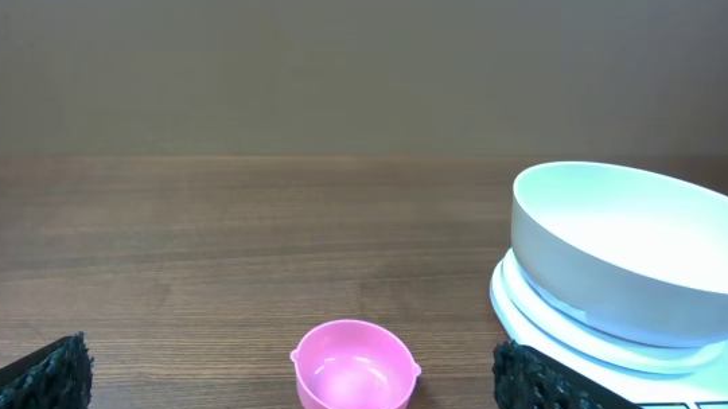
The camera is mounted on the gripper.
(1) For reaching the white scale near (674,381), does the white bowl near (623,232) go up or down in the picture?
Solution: Down
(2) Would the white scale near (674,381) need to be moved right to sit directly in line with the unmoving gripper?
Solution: No
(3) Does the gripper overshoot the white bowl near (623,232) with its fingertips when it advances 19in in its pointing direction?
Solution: Yes
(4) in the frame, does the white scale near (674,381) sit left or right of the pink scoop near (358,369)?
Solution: Right
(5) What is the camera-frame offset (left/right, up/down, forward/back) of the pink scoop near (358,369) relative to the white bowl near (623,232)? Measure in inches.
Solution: Left 9.1in, down 3.4in, back 2.9in
